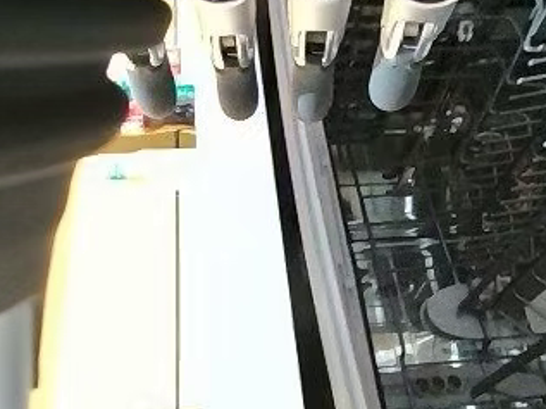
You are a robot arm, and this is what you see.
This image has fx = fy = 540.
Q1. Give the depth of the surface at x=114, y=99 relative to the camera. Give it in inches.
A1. 2.5

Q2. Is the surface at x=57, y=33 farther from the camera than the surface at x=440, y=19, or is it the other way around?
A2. surface at x=440, y=19

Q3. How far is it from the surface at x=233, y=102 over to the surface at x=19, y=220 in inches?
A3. 4.7

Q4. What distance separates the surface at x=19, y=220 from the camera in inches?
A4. 2.3

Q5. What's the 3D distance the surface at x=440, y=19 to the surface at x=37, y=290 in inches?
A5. 4.6

